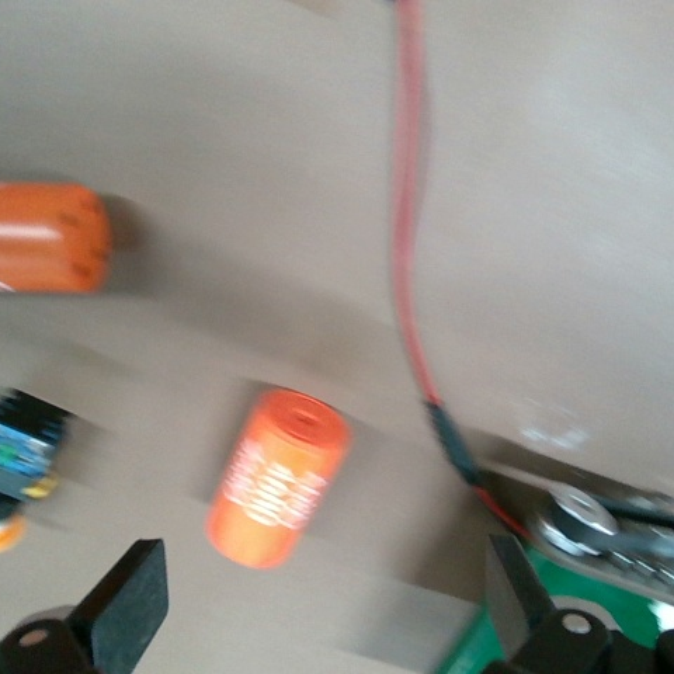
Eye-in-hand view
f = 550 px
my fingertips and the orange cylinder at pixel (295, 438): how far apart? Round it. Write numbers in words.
nine centimetres

